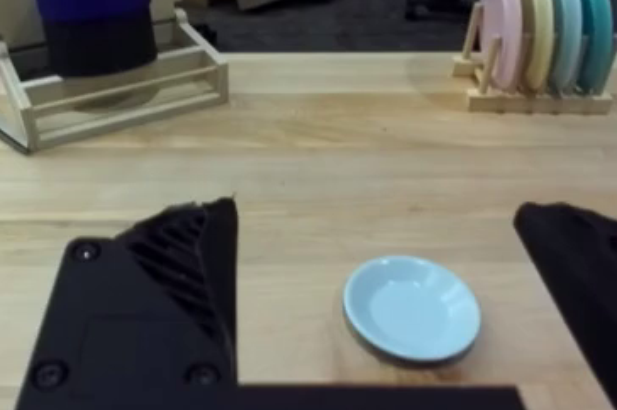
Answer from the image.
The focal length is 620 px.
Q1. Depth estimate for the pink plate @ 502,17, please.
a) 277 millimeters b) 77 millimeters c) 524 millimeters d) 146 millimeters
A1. c

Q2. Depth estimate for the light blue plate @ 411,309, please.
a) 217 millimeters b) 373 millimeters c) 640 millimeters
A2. b

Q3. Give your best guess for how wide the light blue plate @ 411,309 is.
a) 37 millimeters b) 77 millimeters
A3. b

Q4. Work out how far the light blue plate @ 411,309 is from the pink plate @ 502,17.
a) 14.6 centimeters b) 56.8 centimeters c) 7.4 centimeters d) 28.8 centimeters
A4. d

